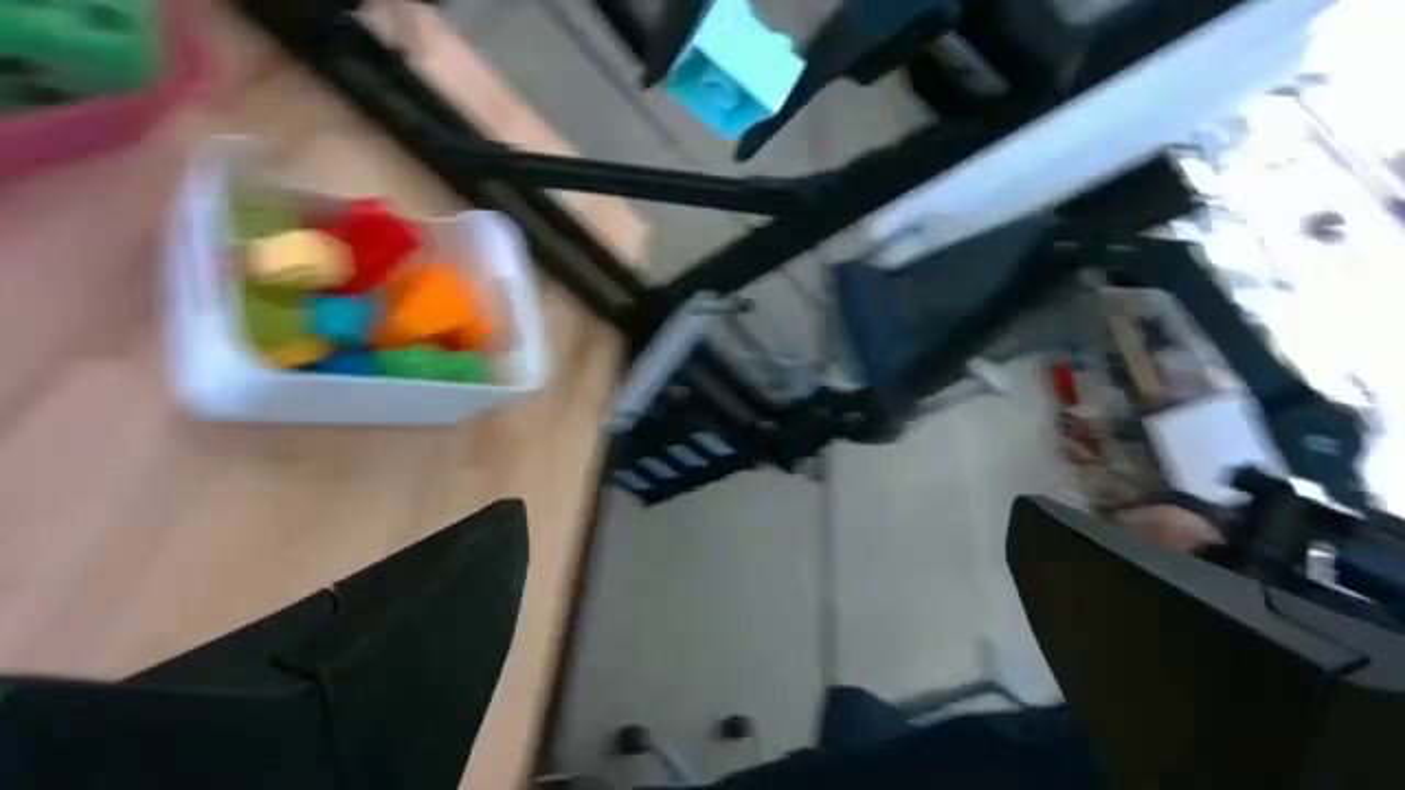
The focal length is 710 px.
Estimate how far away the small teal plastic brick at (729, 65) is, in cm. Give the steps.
Physical size ≈ 3.0 cm
Edges: (695, 40), (782, 103)
Size in the image = √((782 - 695)² + (103 - 40)²) = 107 px
Depth = focal length · physical size / size in the image = 710 · 3.0 / 107 = 19.9 cm
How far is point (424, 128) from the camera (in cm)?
56.3
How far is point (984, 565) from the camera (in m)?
3.835
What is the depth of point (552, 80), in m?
2.376
